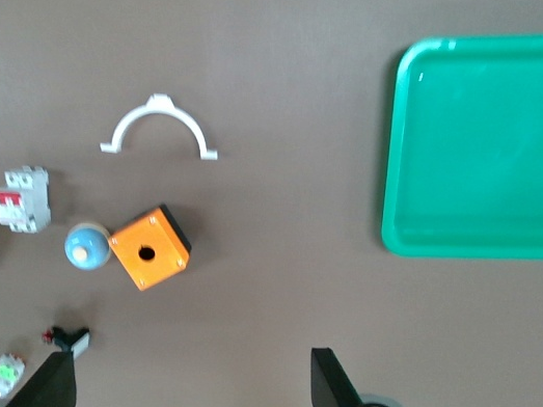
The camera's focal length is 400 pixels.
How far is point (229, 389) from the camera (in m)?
0.631
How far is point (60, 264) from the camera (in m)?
0.592
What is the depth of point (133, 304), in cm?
60.2
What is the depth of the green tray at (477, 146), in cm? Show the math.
True size ≈ 26.7 cm
Opposite edges: (465, 36), (465, 258)
Size in the image = 258 - 36 = 222 px
Depth = focal length · true size / size in the image = 400 · 26.7 / 222 = 48.1 cm
